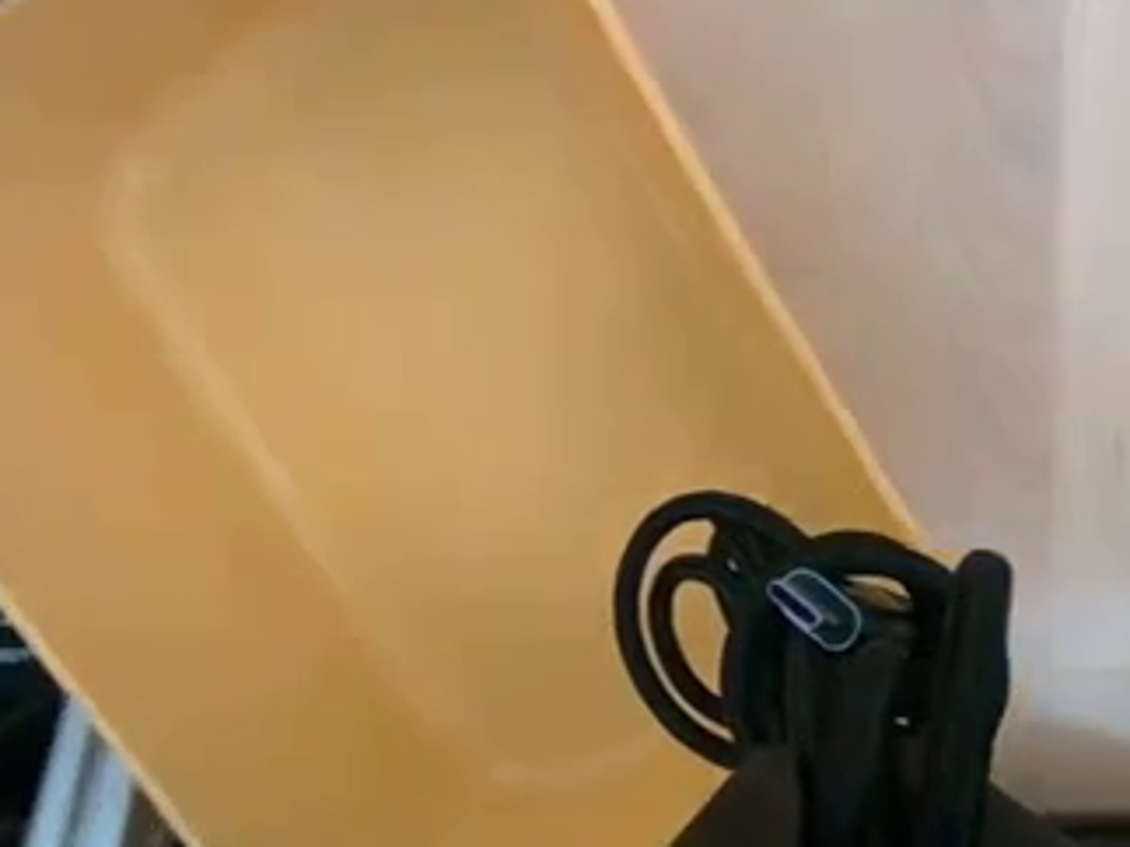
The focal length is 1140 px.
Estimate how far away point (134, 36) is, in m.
0.212
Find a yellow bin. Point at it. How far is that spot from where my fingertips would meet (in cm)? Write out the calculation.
Where the fingertips would meet: at (822, 791), depth ~ 10.9 cm
Yellow bin: at (246, 264), depth ~ 25.0 cm
Ahead = object depth - fingertip depth = 25.0 - 10.9 = 14.1 cm
Right of the fingertips ~ -11.3 cm
Down from the fingertips ~ -9.2 cm
Straight-line distance = sqrt(ahead**2 + right**2 + down**2) = sqrt(14.1**2 + (-11.3)**2 + (-9.2)**2) = 20.3 cm
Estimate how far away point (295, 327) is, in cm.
25.3
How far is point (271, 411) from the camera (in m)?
0.257
